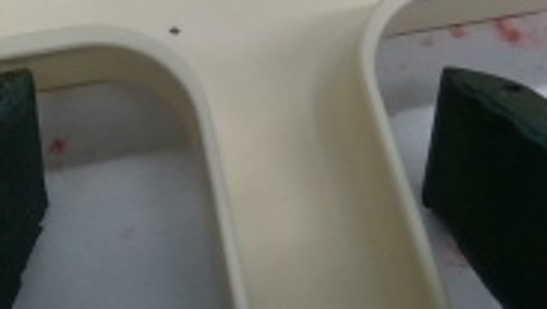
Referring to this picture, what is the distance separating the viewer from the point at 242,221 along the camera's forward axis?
0.323 ft

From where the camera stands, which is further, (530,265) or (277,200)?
(277,200)

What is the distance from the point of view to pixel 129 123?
10.1cm

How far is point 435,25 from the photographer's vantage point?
11.2 cm

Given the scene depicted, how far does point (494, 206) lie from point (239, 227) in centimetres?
3.6

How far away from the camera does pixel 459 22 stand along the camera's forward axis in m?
0.112

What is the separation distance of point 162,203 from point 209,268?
0.012 meters

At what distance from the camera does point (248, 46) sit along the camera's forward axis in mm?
108

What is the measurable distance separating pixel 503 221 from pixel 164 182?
4.8cm

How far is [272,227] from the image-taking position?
9.9 cm

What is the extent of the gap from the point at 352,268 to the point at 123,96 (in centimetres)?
4.5

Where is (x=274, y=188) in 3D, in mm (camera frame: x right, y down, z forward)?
(0, 5, 101)

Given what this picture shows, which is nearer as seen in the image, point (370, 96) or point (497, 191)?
point (497, 191)

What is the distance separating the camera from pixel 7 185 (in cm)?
7.3

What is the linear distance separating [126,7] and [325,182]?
1.74 inches

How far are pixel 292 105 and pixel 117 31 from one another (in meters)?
0.033

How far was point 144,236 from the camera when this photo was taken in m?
0.096

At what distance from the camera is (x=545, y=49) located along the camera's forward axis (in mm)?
116

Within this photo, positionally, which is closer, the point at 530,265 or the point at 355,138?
the point at 530,265

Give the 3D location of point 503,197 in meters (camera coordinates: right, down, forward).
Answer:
(0.027, 0.005, 0.080)

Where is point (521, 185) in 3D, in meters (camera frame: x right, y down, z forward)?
(0.028, 0.004, 0.077)
